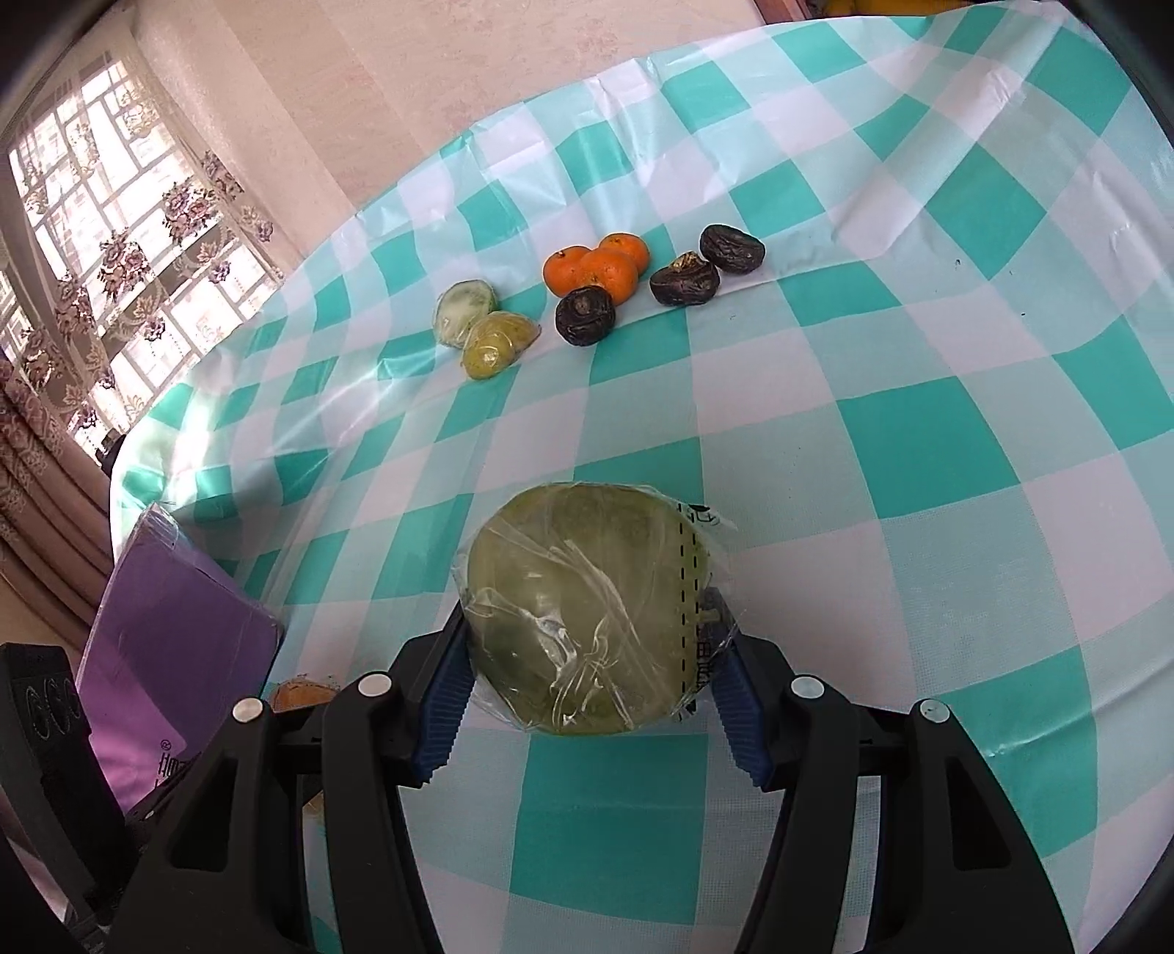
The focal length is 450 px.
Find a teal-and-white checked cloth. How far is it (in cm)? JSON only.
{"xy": [927, 412], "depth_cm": 13.2}
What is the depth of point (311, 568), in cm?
26.9
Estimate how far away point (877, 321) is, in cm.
17.0
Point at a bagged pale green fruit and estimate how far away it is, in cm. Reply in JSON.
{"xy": [585, 581], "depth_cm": 9.4}
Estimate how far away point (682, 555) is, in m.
0.10
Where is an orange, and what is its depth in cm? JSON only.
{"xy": [625, 243], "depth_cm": 28.6}
